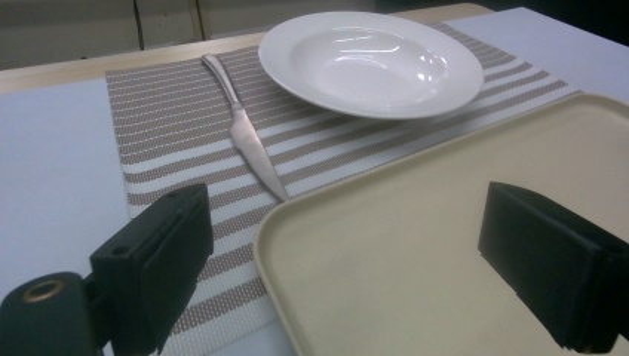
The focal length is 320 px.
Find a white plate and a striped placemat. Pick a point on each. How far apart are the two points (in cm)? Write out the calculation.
White plate: pixel (365, 63), depth ≈ 35.6 cm
Striped placemat: pixel (324, 144), depth ≈ 26.3 cm
Difference in the image plane ≈ 11.1 cm
Depth difference = 35.6 − 26.3 = 9.3 cm
Total distance = √(difference in the image plane² + depth difference²) = √(11.1² + 9.3²) = 14.5 cm
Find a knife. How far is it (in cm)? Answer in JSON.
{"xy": [244, 132], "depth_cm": 26.2}
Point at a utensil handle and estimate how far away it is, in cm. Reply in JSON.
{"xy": [211, 60], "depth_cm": 34.3}
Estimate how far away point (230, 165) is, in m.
0.241
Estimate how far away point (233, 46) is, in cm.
42.5
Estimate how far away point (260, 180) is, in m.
0.233
